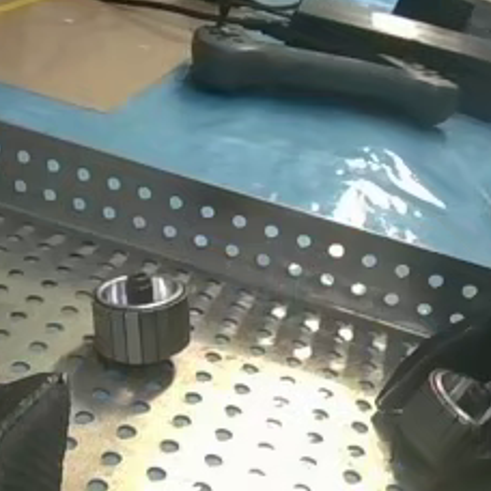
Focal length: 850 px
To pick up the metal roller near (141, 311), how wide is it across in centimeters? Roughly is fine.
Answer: For the metal roller near (141, 311), the width is 3 centimeters.
